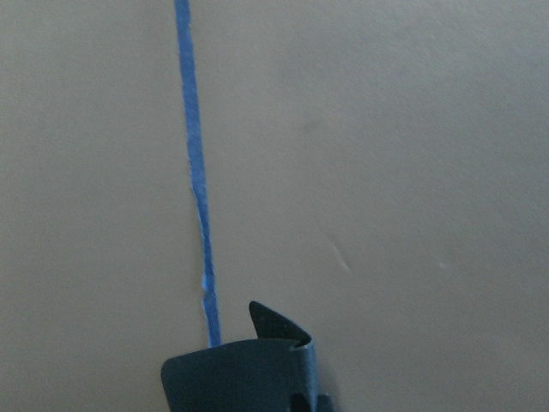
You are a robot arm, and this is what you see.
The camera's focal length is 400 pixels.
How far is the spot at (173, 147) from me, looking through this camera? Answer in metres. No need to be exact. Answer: 0.23 m
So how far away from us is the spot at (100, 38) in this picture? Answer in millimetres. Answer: 252 mm
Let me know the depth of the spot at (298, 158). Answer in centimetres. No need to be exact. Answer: 21 cm
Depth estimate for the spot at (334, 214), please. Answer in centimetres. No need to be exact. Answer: 20 cm
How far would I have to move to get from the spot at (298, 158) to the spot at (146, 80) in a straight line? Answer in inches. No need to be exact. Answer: 4 in
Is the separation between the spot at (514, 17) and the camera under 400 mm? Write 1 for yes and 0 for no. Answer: 1
